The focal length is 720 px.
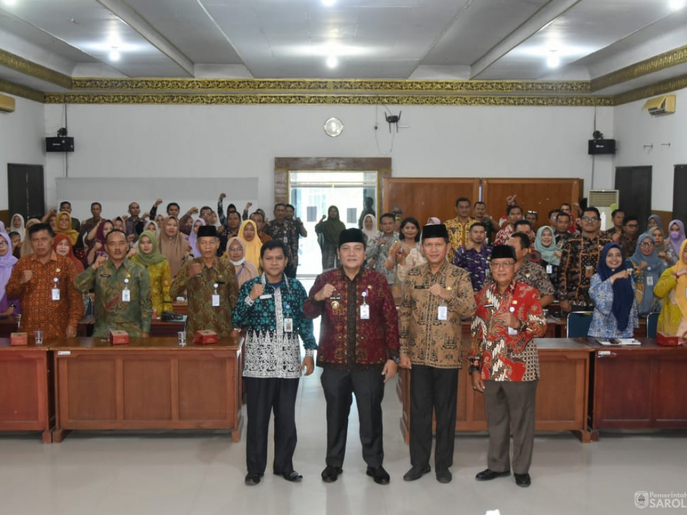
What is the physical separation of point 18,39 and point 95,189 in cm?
336

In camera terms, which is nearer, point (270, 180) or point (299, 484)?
point (299, 484)

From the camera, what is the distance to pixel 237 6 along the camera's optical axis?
26.2ft

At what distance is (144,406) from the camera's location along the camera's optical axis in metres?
5.50

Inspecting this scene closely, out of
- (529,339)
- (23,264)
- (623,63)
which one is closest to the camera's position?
(529,339)

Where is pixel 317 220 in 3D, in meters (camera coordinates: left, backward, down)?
(0.52, -14.14, -0.73)

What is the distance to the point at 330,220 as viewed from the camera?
11994mm

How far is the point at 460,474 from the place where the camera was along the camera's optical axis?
485 centimetres

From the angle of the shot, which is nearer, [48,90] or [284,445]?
[284,445]

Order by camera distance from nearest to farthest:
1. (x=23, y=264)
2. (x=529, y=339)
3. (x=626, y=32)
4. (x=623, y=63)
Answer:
(x=529, y=339) → (x=23, y=264) → (x=626, y=32) → (x=623, y=63)

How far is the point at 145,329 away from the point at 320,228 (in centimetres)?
660

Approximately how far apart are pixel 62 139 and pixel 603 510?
37.6 feet

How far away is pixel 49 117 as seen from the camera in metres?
13.1

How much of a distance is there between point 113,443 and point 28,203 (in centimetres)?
818

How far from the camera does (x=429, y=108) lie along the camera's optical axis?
13.3 m

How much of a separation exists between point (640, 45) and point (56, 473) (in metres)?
9.87

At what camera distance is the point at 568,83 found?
13.1m

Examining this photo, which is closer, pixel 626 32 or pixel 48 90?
pixel 626 32

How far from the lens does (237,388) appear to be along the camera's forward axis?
555cm

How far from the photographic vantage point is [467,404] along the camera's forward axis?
5.53 m

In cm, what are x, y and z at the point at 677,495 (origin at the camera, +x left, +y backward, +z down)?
(-212, -455, 151)

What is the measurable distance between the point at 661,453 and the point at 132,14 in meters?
7.34

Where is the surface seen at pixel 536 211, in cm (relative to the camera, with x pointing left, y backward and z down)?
(-359, -1337, -86)
